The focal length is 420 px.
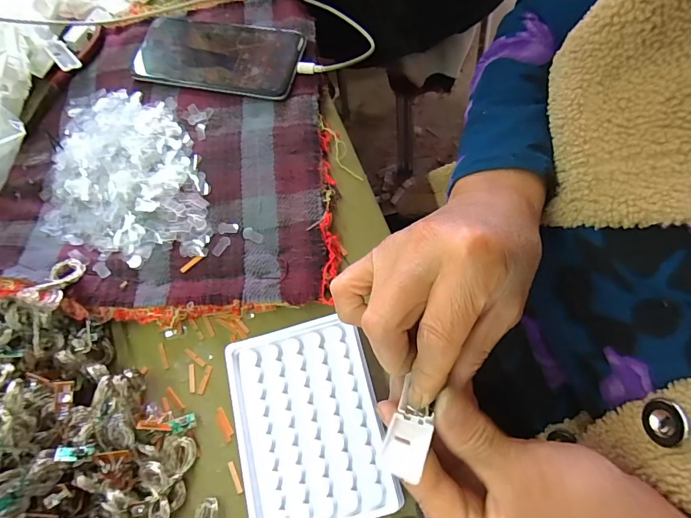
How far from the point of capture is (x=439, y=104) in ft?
4.048

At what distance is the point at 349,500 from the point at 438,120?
3.912 ft

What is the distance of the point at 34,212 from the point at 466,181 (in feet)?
1.182

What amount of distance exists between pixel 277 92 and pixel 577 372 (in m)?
0.340

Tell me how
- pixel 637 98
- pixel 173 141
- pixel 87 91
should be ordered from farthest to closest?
1. pixel 87 91
2. pixel 173 141
3. pixel 637 98

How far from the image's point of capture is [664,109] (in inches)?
7.80

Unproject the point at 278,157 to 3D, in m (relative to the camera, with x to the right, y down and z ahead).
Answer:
(-0.058, -0.087, 0.360)

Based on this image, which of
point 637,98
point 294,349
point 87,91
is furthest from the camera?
point 87,91

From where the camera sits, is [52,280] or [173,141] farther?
[173,141]

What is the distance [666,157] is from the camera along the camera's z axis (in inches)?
7.81

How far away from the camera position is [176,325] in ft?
1.098

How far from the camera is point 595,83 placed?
0.737 ft

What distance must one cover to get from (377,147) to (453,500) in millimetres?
1137

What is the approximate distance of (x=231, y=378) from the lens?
301 mm

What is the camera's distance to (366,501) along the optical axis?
259 mm

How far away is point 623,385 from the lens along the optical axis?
259 mm

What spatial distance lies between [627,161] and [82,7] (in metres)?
0.529

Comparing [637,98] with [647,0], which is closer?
[647,0]

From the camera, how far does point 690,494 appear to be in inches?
7.80

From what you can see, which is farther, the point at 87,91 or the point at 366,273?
the point at 87,91

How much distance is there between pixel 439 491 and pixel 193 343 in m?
0.220

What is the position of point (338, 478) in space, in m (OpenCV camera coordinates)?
(-0.005, 0.141, 0.267)

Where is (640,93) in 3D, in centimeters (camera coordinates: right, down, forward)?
(14.9, -8.4, 20.8)
